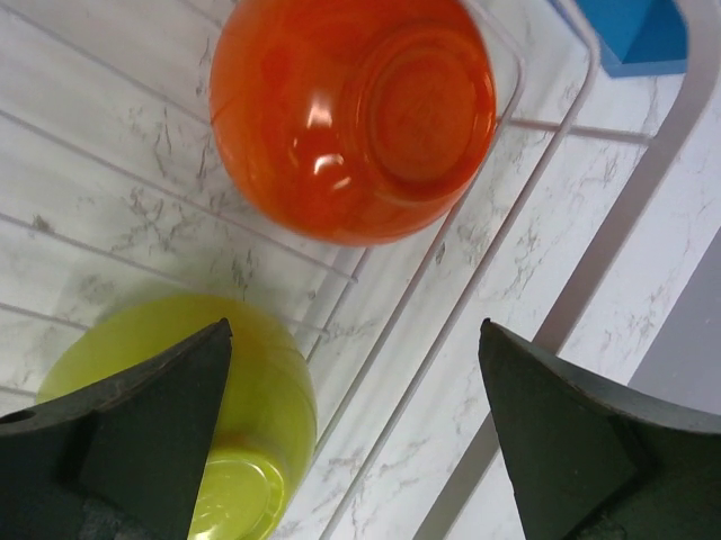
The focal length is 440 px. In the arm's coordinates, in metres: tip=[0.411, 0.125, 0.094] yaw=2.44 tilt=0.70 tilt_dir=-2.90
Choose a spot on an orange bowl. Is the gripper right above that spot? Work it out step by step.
Orange bowl: pixel (354, 106)
Where the gripper would land: (282, 268)
Gap right in the image: about 0.000 m
Gap up in the image: about 0.071 m
Image right, in the arm's axes = (cos(yaw), sin(yaw)) = (cos(2.44), sin(2.44)) = (-0.764, 0.645)
Image up, in the arm's axes = (-sin(yaw), cos(yaw)) = (-0.645, -0.764)
Move = gap right * image right + gap up * image up = 0.000 * (-0.764, 0.645) + 0.071 * (-0.645, -0.764) = (-0.046, -0.054) m
New position = tip + move = (0.411, 0.125) + (-0.046, -0.054) = (0.365, 0.071) m
Length of the move = sqrt((-0.046)^2 + (-0.054)^2) = 0.071 m
Lined up (within 0.02 m)? 0.071 >= 0.02, so no
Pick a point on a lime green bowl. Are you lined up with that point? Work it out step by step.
Lime green bowl: pixel (264, 441)
Where the gripper would land: (282, 268)
Gap right in the image: about -0.033 m
Gap up in the image: about -0.032 m
Image right, in the arm's axes = (cos(yaw), sin(yaw)) = (cos(2.44), sin(2.44)) = (-0.764, 0.645)
Image up, in the arm's axes = (-sin(yaw), cos(yaw)) = (-0.645, -0.764)
Move = gap right * image right + gap up * image up = -0.033 * (-0.764, 0.645) + (-0.032) * (-0.645, -0.764) = (0.046, 0.003) m
New position = tip + move = (0.411, 0.125) + (0.046, 0.003) = (0.457, 0.128) m
Length of the move = sqrt(0.046^2 + 0.003^2) = 0.046 m
Lined up (within 0.02 m)? 0.046 >= 0.02, so no
